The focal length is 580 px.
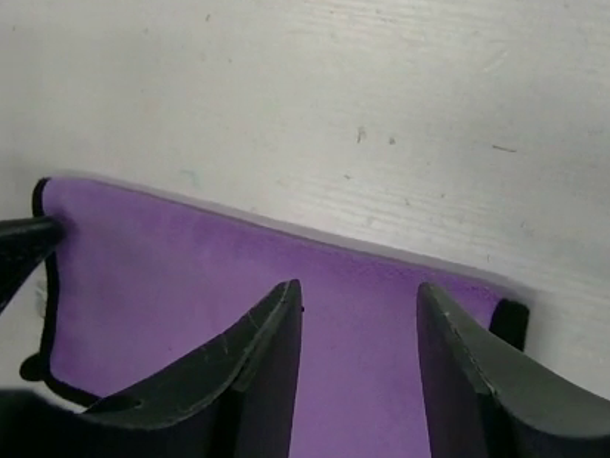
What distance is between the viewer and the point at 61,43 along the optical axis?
0.356 m

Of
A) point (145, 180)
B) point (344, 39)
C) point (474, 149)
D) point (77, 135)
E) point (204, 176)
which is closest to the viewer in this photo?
point (474, 149)

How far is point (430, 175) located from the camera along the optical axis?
0.773 ft

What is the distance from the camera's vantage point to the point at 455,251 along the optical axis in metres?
0.235

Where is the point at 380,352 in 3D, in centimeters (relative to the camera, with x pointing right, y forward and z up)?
(3.5, 26.5, -5.7)

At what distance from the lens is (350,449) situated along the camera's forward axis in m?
0.286

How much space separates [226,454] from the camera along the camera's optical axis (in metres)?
0.074

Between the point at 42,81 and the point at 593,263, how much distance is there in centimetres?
33.3

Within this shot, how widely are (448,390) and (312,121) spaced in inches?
7.27

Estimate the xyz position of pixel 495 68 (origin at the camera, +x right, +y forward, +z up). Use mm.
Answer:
(72, 213, 61)

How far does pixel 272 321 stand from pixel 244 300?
0.639 feet

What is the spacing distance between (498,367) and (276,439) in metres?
0.047

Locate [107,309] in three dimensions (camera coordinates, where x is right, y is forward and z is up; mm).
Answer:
(-119, 363, -49)

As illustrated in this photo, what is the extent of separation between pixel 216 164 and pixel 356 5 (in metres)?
0.109

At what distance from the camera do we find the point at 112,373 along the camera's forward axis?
14.38 inches

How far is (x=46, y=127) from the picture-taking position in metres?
0.379

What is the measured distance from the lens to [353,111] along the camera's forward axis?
0.251 meters

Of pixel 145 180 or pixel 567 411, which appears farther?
pixel 145 180

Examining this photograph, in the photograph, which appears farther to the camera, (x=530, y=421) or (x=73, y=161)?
(x=73, y=161)

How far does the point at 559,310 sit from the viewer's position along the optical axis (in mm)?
215

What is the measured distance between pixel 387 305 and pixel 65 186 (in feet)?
0.708

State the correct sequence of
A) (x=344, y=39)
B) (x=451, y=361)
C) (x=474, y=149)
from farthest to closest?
1. (x=344, y=39)
2. (x=474, y=149)
3. (x=451, y=361)

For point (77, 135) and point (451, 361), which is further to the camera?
point (77, 135)
